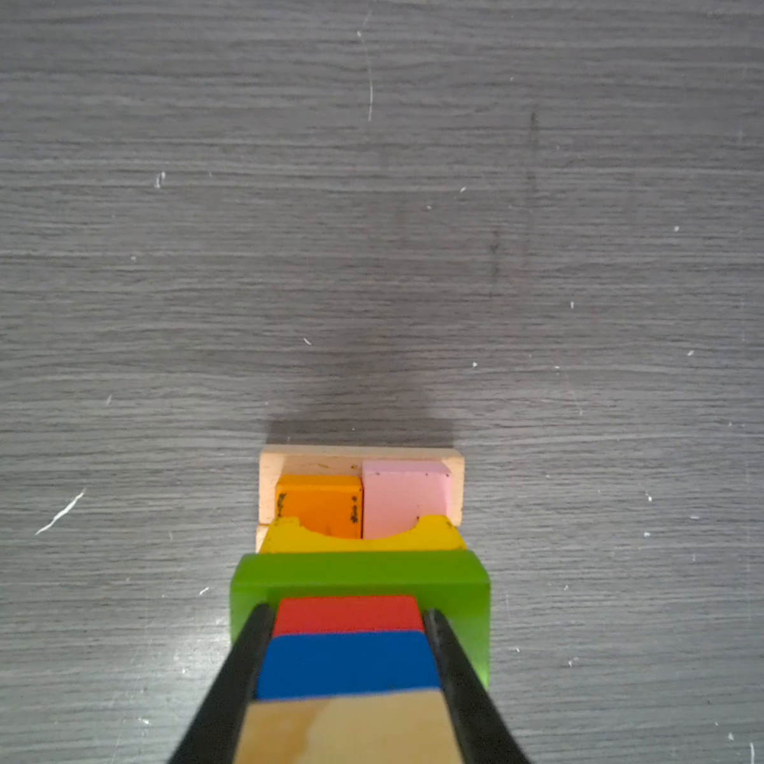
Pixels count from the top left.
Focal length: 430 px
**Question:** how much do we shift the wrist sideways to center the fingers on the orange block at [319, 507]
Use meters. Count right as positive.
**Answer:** -0.012

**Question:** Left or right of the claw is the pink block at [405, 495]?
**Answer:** right

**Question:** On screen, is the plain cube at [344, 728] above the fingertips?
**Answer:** No

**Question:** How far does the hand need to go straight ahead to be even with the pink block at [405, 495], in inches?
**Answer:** 1.9

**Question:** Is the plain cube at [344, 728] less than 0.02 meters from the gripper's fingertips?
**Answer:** No

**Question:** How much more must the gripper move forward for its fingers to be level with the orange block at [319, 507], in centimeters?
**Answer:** 4.7

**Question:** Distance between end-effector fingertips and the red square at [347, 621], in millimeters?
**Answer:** 12

